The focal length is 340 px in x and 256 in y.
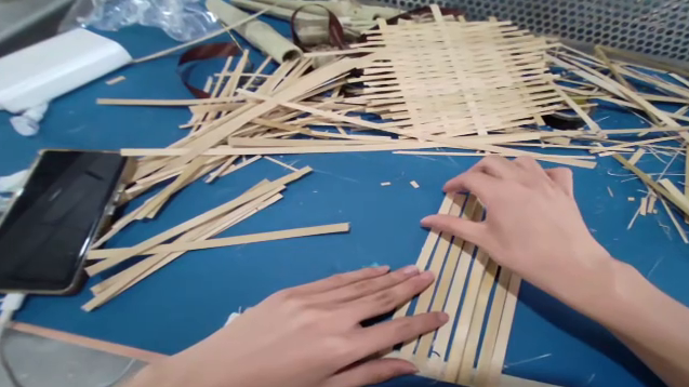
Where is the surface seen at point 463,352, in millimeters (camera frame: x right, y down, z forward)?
(87, 155, 223)

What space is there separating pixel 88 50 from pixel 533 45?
48.7cm

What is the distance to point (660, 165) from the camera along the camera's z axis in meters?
0.330

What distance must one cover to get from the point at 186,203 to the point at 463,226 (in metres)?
0.247

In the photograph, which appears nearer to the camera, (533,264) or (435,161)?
(533,264)

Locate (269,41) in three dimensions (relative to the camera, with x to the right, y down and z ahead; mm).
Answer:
(-79, -223, 437)

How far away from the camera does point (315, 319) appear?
0.202m

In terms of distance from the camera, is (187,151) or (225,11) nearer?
(187,151)

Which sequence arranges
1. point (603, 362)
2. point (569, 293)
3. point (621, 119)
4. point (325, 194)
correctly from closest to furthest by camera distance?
point (569, 293)
point (603, 362)
point (325, 194)
point (621, 119)

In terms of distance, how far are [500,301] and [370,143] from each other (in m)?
0.237

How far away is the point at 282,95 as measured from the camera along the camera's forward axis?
390 mm

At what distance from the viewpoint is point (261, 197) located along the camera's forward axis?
0.324 meters

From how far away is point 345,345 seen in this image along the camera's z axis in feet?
0.614

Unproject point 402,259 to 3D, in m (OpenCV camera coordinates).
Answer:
(0.049, 0.074, 0.279)

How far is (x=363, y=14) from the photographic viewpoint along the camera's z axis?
46.4cm

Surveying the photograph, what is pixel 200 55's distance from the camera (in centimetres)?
43.8

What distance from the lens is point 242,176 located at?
0.352m

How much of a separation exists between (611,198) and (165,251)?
1.362 feet

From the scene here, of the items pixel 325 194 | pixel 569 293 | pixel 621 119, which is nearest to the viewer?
pixel 569 293

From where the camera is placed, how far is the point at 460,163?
0.340 metres

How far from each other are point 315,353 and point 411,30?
434 mm

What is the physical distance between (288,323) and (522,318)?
0.588ft
